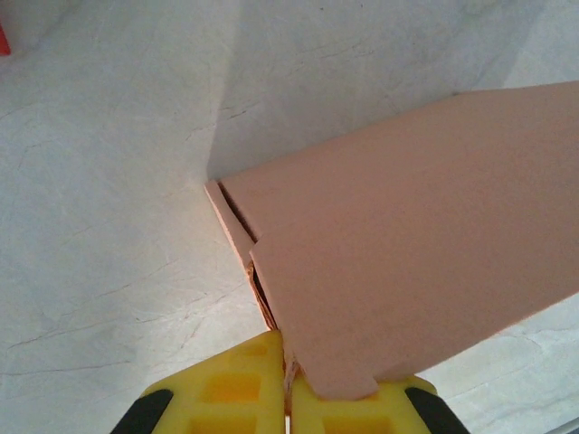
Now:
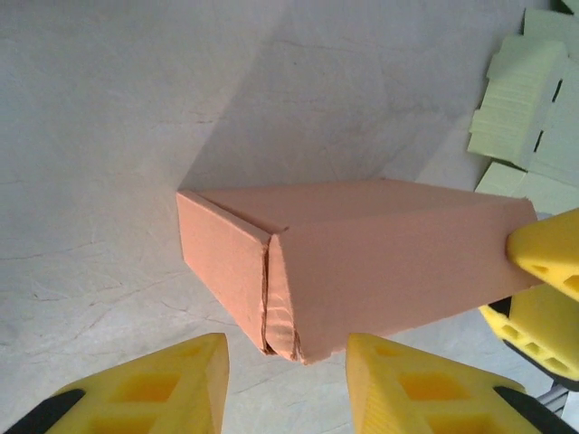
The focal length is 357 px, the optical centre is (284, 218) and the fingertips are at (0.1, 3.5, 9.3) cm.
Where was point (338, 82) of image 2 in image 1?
[384, 9]
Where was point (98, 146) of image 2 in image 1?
[143, 174]
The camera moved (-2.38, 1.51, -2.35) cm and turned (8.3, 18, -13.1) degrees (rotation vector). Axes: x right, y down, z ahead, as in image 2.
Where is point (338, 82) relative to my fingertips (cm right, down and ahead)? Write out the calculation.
In image 1: (384, 9)
Lens distortion: small
Without the rotation = (384, 9) rotated by (-8.3, -18, 13.1) degrees = (301, 94)
Shift in x = 301 − 338 = -37 px
Pixels from centre = 301 − 284 = 17 px
Depth = (focal length × move right − pixels from centre × move ahead) ÷ shift = (357 × (-2.38) − 17 × (-2.35)) ÷ (-37) = (-849.66 − (-39.95)) ÷ (-37) = -809.71 ÷ (-37) = 21.9 cm
Right of the camera = (x − centre x) × depth ÷ focal length = (338 − 284) × 21.9 ÷ 357 = 3.3 cm
Down from the camera = (y − centre y) × depth ÷ focal length = (82 − 218) × 21.9 ÷ 357 = -8.3 cm
Offset = (right, down, depth) − fingertips = (3.3, -8.3, 21.9) − (0.1, 3.5, 9.3) = (3.2, -11.8, 12.6) cm
Between the fingers? no
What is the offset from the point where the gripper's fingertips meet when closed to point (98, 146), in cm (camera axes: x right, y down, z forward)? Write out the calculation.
In image 1: (143, 174)
Lens distortion: small
Without the rotation = (143, 174) rotated by (-8.3, -18, 13.1) degrees = (5, 172)
Shift in x = 5 − 98 = -93 px
Pixels from centre = 5 − 284 = -279 px
Depth = (focal length × move right − pixels from centre × move ahead) ÷ shift = (357 × (-2.38) − (-279) × (-2.35)) ÷ (-93) = (-849.66 − 655.65) ÷ (-93) = -1505.31 ÷ (-93) = 16.2 cm
Right of the camera ≈ -8.6 cm
Down from the camera ≈ -3.3 cm
Offset = (right, down, depth) − fingertips = (-8.6, -3.3, 16.2) − (0.1, 3.5, 9.3) = (-8.7, -6.8, 6.9) cm
Between the fingers? no
